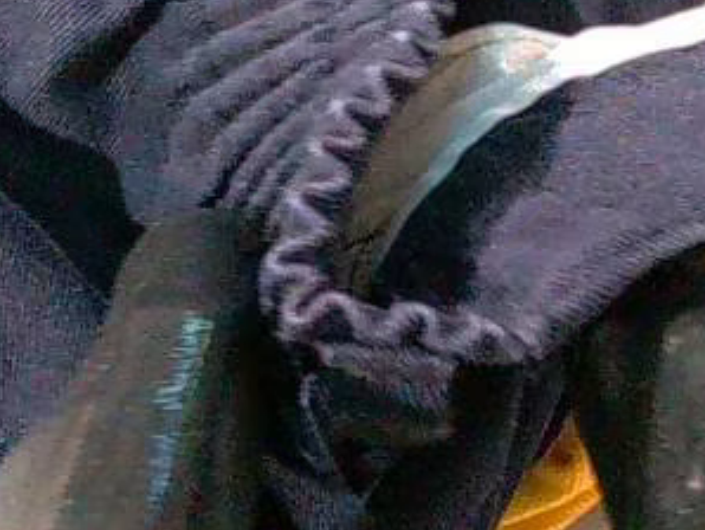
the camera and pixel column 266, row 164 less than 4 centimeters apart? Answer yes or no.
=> No
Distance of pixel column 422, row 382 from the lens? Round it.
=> 8 centimeters
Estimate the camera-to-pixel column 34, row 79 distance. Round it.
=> 11 centimeters
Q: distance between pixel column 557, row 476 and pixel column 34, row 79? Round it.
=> 7 centimeters
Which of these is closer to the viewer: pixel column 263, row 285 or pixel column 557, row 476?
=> Pixel column 263, row 285
